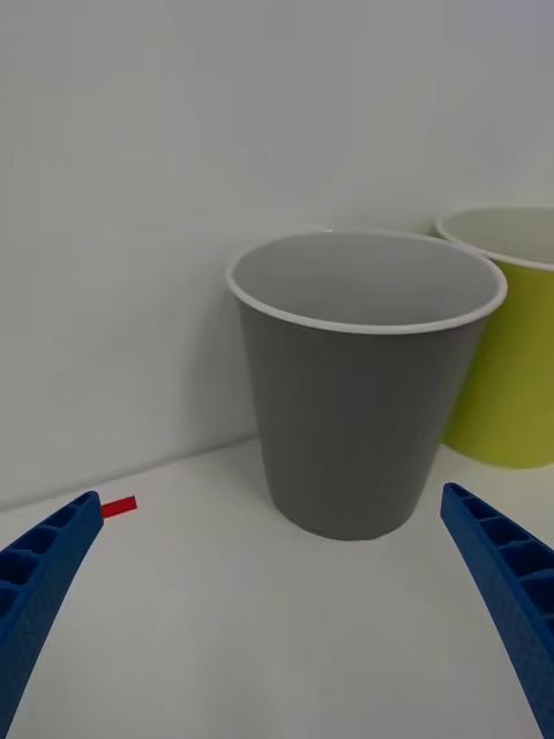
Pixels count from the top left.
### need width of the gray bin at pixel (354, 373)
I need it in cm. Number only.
16.7

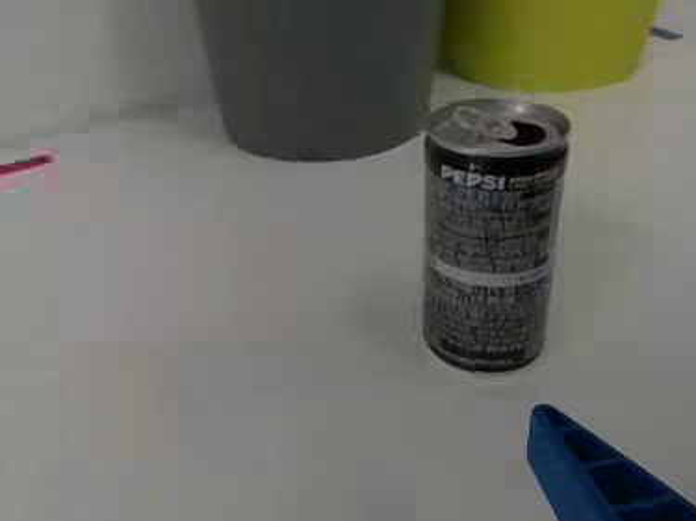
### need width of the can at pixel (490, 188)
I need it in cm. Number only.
4.9

